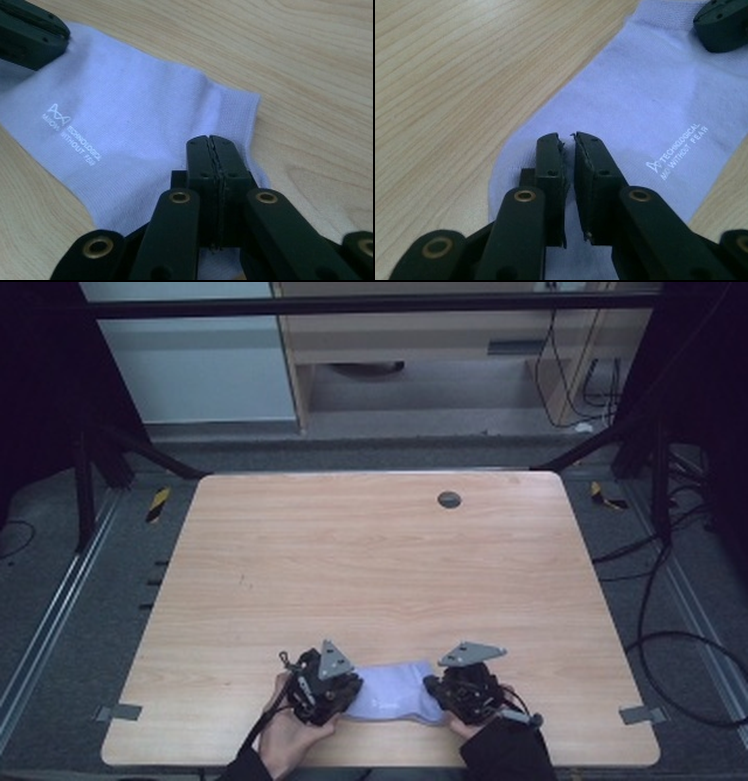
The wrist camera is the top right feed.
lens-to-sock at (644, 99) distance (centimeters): 12.8
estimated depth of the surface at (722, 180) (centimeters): 12.6
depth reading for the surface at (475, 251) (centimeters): 6.1
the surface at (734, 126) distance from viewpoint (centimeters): 12.3
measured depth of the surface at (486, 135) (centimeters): 12.8
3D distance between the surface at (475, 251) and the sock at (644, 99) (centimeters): 10.2
